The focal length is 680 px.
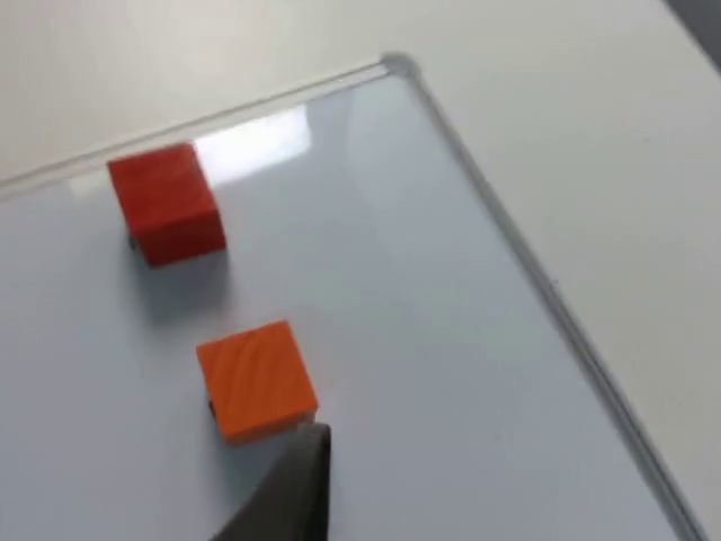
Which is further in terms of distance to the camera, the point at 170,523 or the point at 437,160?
the point at 437,160

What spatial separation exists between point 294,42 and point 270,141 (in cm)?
9.2

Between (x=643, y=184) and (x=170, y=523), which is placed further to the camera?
(x=643, y=184)

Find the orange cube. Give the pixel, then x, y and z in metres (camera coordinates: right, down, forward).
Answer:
[257, 377], at (-0.051, 0.043, 0.345)

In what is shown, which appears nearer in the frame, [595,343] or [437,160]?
[595,343]

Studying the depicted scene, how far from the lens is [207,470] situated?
376 mm

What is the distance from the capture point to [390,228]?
1.476 feet

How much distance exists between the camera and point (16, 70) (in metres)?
0.47

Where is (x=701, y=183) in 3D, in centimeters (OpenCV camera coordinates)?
(24.8, -7.8, 50.3)

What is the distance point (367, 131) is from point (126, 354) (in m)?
0.22

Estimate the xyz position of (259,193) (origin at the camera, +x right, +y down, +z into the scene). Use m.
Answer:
(-0.065, -0.064, 0.448)

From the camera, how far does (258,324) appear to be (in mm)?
412

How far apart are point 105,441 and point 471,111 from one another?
13.02 inches

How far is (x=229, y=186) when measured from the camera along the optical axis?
44.7 centimetres

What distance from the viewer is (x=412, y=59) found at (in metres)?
0.51

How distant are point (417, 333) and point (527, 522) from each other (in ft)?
0.41

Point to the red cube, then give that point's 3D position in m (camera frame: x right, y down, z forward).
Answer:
(168, 203), at (-0.105, -0.048, 0.379)

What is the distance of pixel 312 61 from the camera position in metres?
0.50

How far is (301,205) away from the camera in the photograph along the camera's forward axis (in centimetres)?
44.8
